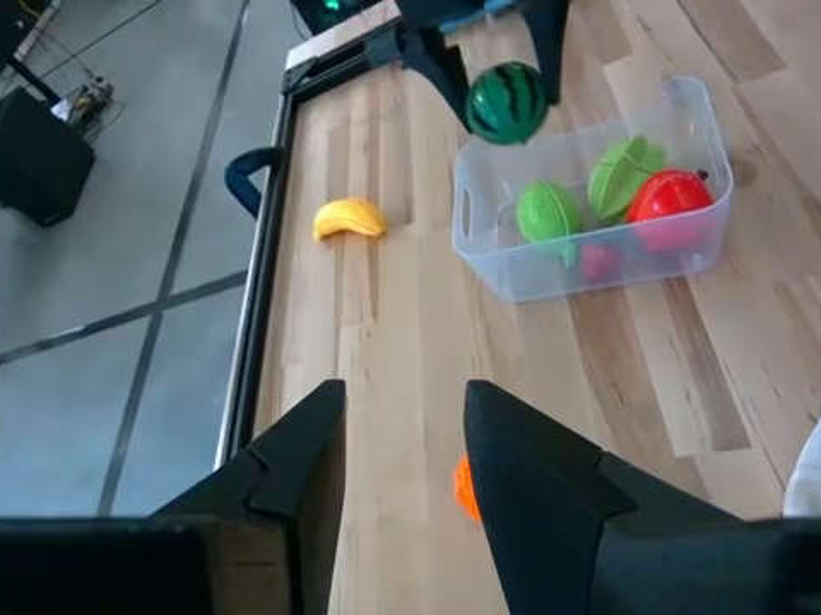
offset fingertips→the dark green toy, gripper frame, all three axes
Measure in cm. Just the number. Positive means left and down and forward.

[-9.2, -6.2, +33.2]

